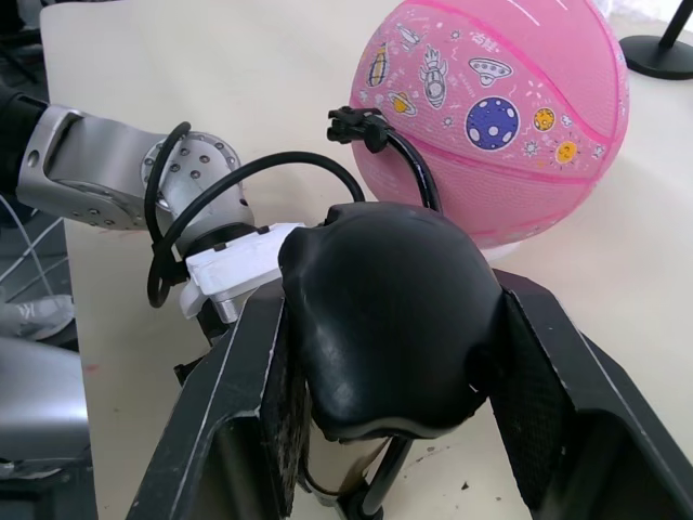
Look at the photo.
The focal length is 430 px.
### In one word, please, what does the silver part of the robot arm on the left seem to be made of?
Metal

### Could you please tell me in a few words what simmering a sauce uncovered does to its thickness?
It thickens the sauce.

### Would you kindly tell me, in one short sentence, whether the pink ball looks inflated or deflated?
The pink ball looks inflated.

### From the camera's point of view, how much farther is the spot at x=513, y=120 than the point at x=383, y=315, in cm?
15

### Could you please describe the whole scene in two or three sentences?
A dark gripper's jaws reach in from the bottom of the view, around a smooth, rounded black object above a pale tabletop. Behind it sits a pink ball decorated with space-themed drawings, and a silver and white robot arm with black cables extends in from the left. Part of a shoe and some cables can be seen beyond the left edge of the table.

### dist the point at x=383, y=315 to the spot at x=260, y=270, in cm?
14

